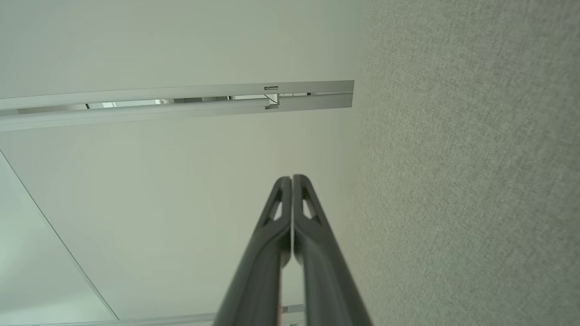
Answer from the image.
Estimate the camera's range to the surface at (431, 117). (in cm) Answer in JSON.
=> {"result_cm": 21.5}
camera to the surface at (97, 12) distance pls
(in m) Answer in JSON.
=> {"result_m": 0.588}
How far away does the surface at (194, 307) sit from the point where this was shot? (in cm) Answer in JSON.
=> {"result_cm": 115.4}
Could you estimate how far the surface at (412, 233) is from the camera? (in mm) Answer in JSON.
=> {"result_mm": 249}
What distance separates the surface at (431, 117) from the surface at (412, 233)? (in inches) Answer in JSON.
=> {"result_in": 4.1}
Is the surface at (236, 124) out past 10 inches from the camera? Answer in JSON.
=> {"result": true}
